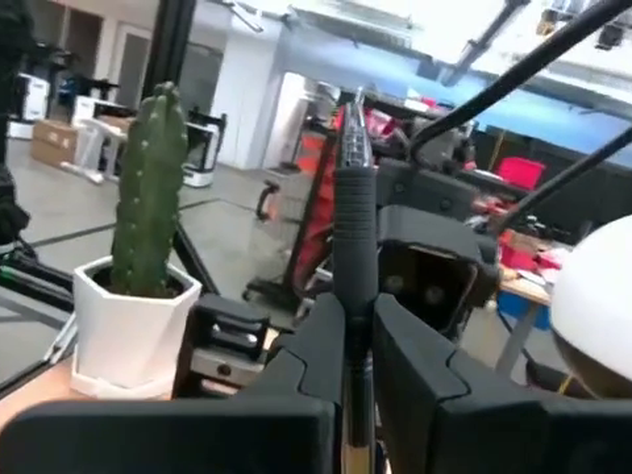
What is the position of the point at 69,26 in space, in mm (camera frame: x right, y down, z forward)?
(-2880, -2446, 4866)

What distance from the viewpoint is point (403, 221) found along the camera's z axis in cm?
19.0

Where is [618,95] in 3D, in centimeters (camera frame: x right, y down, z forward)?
(296.3, -138.8, 415.5)

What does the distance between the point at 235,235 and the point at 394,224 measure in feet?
12.593

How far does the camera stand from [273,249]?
303.3 cm

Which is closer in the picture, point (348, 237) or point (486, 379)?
point (486, 379)

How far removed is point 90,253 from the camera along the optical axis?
289.6cm

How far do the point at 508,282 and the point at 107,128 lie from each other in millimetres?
4027

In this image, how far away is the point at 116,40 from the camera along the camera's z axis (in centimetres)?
505.2

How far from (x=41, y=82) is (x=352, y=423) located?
5608 millimetres

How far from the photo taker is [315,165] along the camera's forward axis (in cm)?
263.0

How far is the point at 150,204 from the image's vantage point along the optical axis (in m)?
0.460

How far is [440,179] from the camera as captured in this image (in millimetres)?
243

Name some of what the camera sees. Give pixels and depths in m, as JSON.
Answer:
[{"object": "dark pen", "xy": [352, 184], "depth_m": 0.093}]

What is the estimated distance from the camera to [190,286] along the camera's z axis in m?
0.531

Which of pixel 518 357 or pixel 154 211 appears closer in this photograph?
pixel 154 211

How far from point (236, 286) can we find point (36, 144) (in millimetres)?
3131

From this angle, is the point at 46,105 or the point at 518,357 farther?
the point at 46,105
